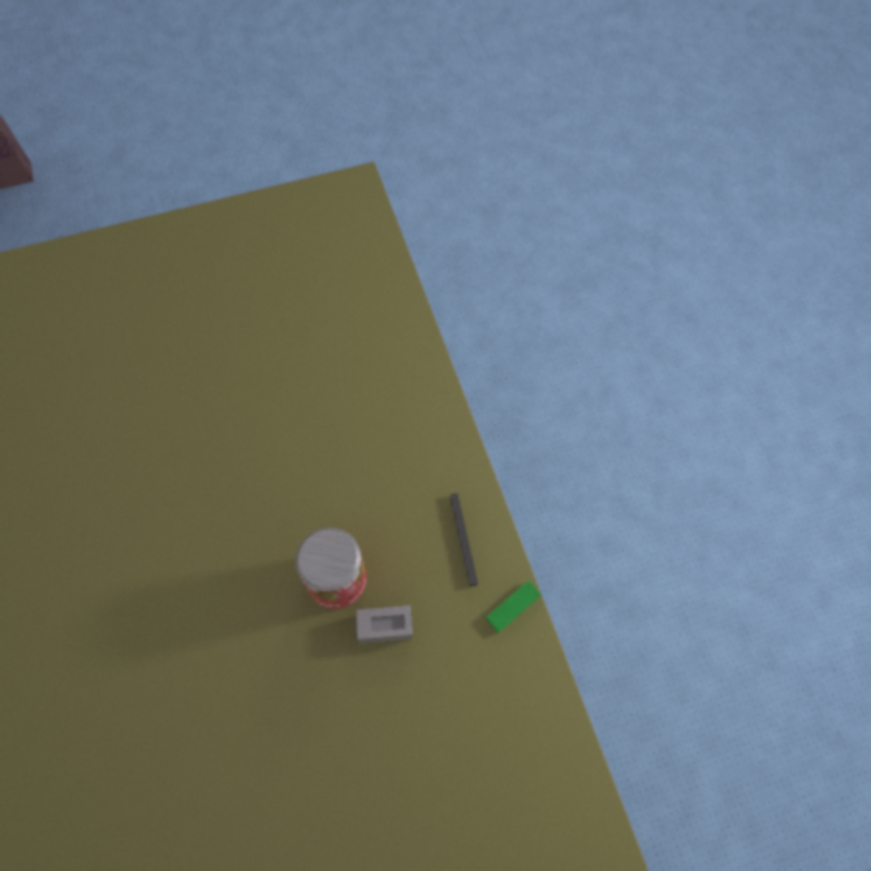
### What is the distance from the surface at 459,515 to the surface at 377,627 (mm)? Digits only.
178

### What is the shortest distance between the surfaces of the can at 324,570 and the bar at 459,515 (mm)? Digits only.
126

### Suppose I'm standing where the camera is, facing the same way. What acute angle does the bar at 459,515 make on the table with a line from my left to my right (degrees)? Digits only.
79

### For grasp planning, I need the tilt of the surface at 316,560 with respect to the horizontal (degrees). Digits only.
0

